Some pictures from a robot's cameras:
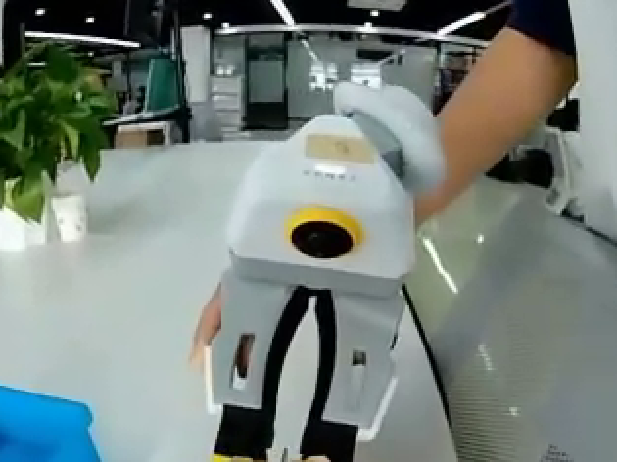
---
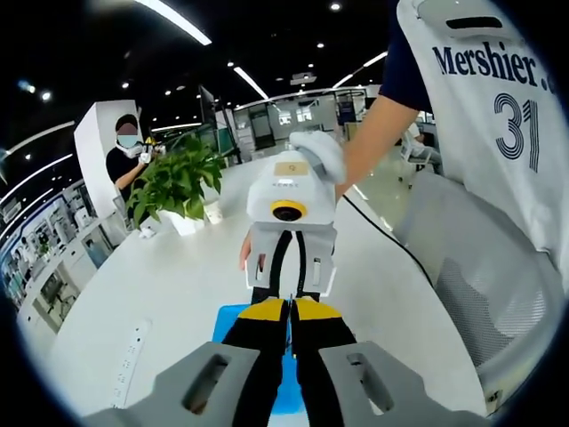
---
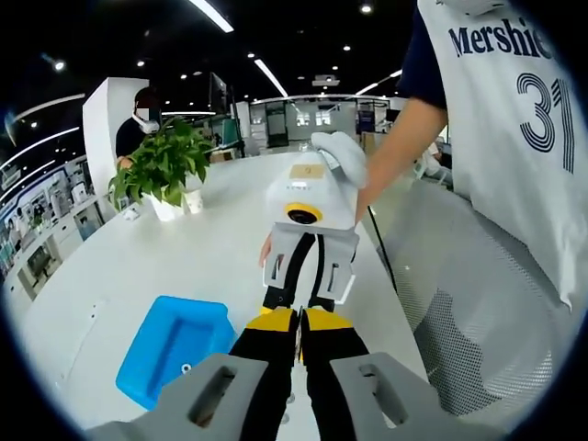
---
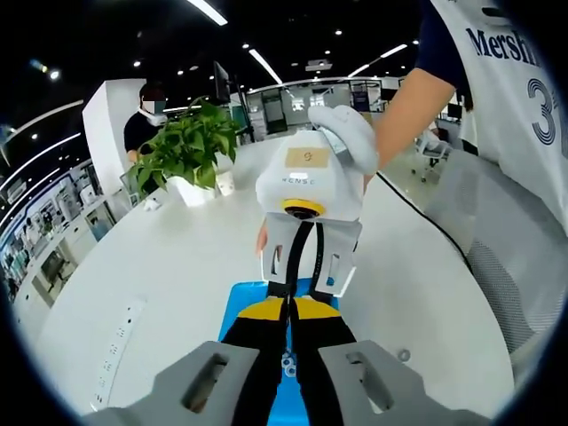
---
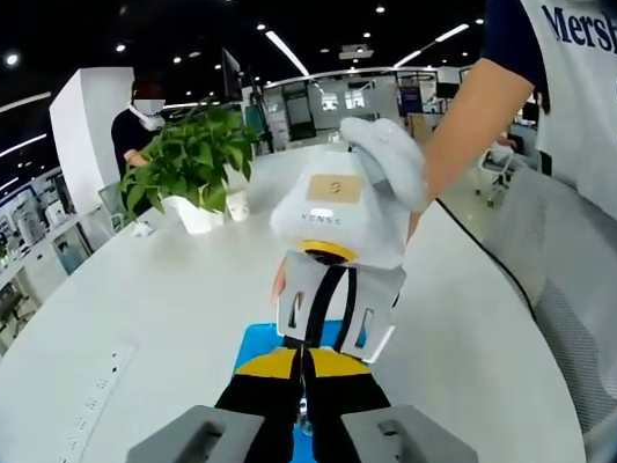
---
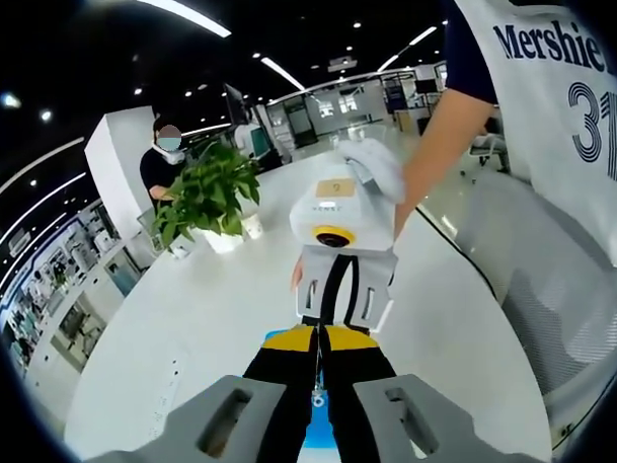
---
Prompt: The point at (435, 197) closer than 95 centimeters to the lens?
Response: No

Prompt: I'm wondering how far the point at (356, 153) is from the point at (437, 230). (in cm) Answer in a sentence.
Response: As the crow flies, the point at (437, 230) to the point at (356, 153) is 39.3 centimeters.

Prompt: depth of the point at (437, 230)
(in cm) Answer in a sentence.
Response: Relative to the camera, the point at (437, 230) sits at a depth of 42.6 centimeters.

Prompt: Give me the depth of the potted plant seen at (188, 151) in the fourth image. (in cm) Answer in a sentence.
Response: The camera sees the potted plant seen at (188, 151) in the fourth image at a depth of 45.6 centimeters.

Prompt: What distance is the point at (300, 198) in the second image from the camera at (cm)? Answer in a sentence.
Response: Relative to the camera, the point at (300, 198) in the second image sits at a depth of 13.5 centimeters.

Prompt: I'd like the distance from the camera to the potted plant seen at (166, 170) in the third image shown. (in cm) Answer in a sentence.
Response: From where the picture was taken, the potted plant seen at (166, 170) in the third image shown is about 40.8 centimeters away.

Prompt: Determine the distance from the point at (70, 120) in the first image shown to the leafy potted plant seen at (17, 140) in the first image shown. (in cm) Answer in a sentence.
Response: The distance from the point at (70, 120) in the first image shown to the leafy potted plant seen at (17, 140) in the first image shown is 10.8 centimeters.

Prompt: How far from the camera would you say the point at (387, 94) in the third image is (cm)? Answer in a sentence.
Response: The camera's distance to the point at (387, 94) in the third image comes out to 458.7 centimeters.

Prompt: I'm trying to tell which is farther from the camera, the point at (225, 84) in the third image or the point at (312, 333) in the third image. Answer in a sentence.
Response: Between the point at (225, 84) in the third image and the point at (312, 333) in the third image, the object deeper in the scene is the point at (225, 84) in the third image.

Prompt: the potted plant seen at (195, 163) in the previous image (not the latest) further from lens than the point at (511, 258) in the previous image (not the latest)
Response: Yes

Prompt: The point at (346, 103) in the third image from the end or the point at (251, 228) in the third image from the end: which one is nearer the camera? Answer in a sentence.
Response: From the camera's viewpoint, the closer of the point at (346, 103) in the third image from the end and the point at (251, 228) in the third image from the end is the point at (251, 228) in the third image from the end.

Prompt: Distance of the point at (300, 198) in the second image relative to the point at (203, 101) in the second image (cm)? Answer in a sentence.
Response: The distance of the point at (203, 101) in the second image from the point at (300, 198) in the second image is about 164.0 centimeters.

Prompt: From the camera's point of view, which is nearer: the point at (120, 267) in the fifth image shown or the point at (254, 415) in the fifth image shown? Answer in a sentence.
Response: Measured from the camera, the closer of the point at (120, 267) in the fifth image shown and the point at (254, 415) in the fifth image shown is the point at (254, 415) in the fifth image shown.

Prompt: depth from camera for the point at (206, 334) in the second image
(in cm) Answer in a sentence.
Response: The point at (206, 334) in the second image sits 26.4 centimeters from the camera.

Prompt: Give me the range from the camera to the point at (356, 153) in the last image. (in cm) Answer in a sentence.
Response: The point at (356, 153) in the last image is at a depth of 13.4 centimeters.

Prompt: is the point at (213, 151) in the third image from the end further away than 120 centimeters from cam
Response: No

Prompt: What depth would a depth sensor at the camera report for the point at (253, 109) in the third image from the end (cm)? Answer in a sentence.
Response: The point at (253, 109) in the third image from the end sits 499.6 centimeters from the camera.

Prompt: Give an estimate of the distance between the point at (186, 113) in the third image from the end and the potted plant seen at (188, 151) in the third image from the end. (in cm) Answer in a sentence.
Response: Measured in 3D, the distance from the point at (186, 113) in the third image from the end to the potted plant seen at (188, 151) in the third image from the end is 14.3 centimeters.

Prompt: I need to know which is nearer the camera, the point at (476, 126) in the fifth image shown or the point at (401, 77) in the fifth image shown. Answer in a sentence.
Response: Of the point at (476, 126) in the fifth image shown and the point at (401, 77) in the fifth image shown, the lower depth value goes to the point at (476, 126) in the fifth image shown.

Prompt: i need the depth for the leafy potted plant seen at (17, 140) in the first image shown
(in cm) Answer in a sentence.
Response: The photo places the leafy potted plant seen at (17, 140) in the first image shown at a depth of 43.8 centimeters.

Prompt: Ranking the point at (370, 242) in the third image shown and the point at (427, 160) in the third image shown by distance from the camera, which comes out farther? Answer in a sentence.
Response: Of the pair the point at (370, 242) in the third image shown and the point at (427, 160) in the third image shown, the one farther out is the point at (427, 160) in the third image shown.

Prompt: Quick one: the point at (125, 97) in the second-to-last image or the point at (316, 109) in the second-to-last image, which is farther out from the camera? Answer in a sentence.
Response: Between the point at (316, 109) in the second-to-last image and the point at (125, 97) in the second-to-last image, the object deeper in the scene is the point at (316, 109) in the second-to-last image.

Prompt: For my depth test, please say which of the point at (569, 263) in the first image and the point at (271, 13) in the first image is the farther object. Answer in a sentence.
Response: Comparing the point at (271, 13) in the first image and the point at (569, 263) in the first image, the more distant object is the point at (271, 13) in the first image.

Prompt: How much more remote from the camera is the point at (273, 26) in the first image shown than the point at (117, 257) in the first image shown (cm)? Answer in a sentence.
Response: With the point at (117, 257) in the first image shown set to zero depth, the point at (273, 26) in the first image shown sits at 454.1 centimeters.

